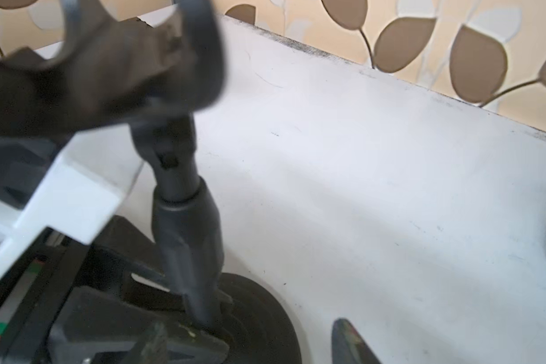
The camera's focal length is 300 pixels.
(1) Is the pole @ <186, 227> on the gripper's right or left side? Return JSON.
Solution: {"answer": "left"}
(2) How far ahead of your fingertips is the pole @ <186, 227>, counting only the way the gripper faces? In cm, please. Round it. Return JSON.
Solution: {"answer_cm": 2}
